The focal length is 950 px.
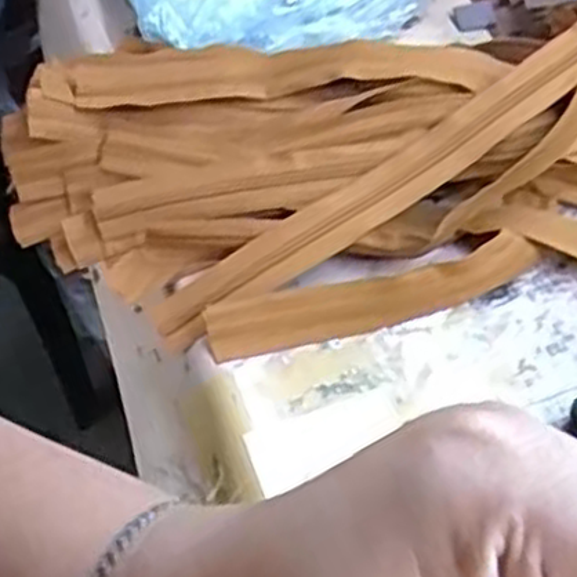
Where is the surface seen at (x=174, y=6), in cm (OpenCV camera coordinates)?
(-7.4, -18.3, 60.4)

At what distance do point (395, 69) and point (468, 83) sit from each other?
0.142 ft

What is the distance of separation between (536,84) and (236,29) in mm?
197

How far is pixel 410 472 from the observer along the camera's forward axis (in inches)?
6.83

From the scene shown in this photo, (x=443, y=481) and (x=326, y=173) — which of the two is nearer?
(x=443, y=481)

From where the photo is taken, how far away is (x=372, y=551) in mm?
169

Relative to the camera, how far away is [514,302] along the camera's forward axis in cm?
53.0

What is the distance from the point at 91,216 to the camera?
1.735 feet

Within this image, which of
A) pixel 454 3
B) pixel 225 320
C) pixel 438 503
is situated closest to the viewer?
pixel 438 503

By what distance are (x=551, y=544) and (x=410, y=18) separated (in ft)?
1.82

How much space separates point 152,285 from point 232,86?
0.421 ft

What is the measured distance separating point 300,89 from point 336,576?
16.46 inches

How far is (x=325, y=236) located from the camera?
1.714 feet

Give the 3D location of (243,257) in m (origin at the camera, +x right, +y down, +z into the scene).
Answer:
(-0.024, -0.017, 0.514)

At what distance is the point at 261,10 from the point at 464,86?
0.15m

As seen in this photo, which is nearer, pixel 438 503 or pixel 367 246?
pixel 438 503

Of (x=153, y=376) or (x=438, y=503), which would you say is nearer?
(x=438, y=503)

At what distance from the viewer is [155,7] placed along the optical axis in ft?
1.99

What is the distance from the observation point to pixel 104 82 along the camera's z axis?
545 mm

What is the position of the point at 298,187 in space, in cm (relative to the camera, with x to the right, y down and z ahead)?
(0.6, -5.7, 53.0)

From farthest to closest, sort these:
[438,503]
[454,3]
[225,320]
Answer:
[454,3] → [225,320] → [438,503]

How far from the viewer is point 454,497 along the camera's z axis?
0.549 ft

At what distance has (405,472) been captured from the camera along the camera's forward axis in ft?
0.57
